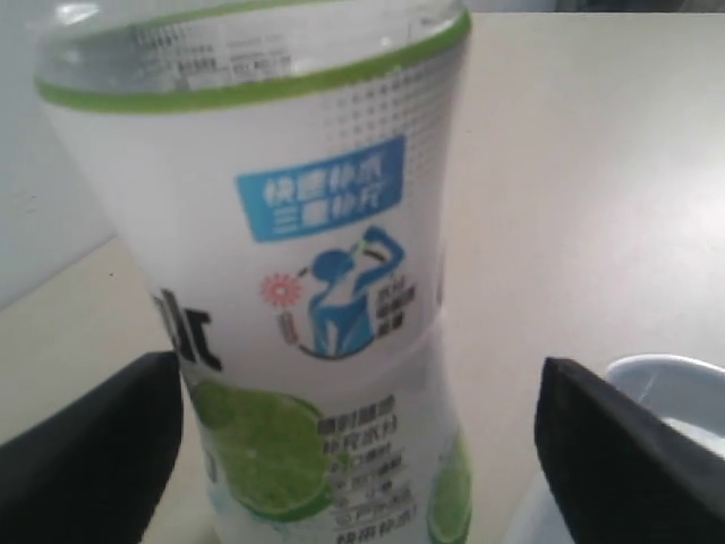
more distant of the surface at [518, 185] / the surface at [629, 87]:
The surface at [629, 87]
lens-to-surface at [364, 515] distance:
118 mm
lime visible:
Yes
